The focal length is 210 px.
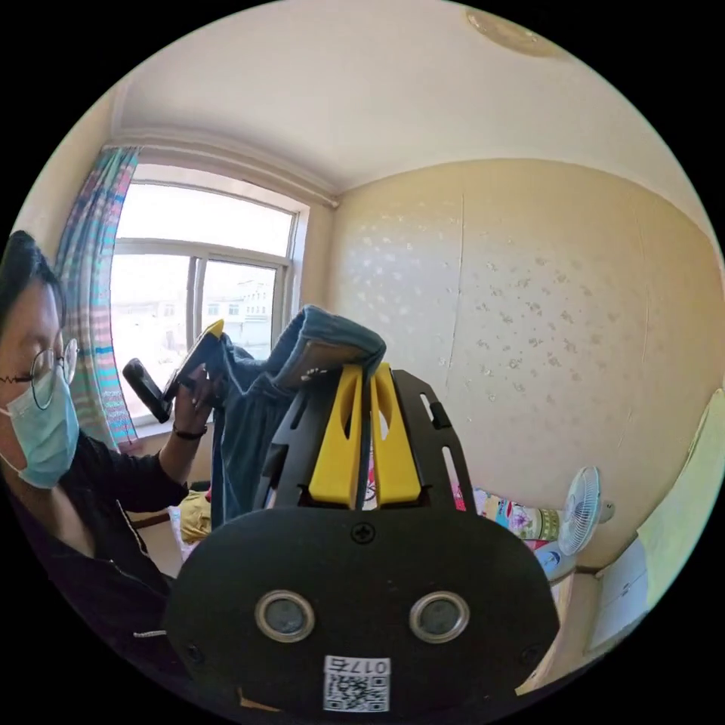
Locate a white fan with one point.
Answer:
(585, 510)

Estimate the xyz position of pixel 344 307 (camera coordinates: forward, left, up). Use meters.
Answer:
(1.805, 0.164, 0.547)

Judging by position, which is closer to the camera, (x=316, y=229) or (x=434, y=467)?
(x=434, y=467)

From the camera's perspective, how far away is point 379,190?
137.1cm

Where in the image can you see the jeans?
(249, 423)

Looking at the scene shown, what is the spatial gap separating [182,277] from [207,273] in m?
0.20

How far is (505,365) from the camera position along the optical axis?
42.43 inches

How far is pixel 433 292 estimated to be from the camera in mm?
1294

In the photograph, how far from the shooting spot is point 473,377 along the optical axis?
3.984 ft

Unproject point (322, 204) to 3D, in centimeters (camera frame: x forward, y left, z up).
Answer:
(159.4, 37.7, 154.2)

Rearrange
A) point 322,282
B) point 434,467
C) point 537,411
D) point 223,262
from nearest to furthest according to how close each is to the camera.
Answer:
point 434,467
point 537,411
point 223,262
point 322,282

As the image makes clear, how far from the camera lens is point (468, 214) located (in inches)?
40.72

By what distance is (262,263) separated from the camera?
62.38 inches

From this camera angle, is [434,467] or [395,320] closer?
[434,467]

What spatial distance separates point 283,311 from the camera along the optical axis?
1899 millimetres

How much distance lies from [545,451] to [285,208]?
273.1 cm

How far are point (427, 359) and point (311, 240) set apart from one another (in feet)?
4.73

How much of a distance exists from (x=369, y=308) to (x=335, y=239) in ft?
2.59

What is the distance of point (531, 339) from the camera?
964mm

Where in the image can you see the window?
(200, 279)
